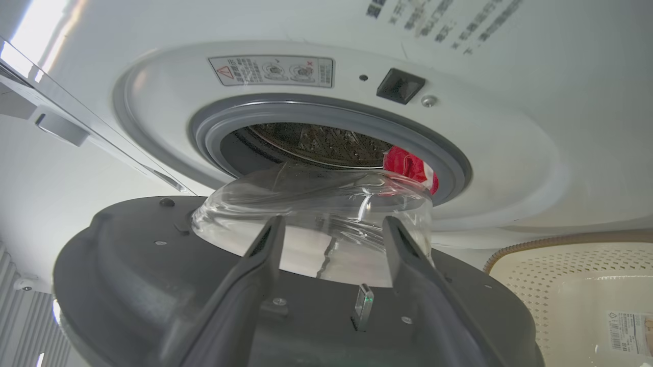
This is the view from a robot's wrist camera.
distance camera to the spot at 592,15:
8.4 centimetres
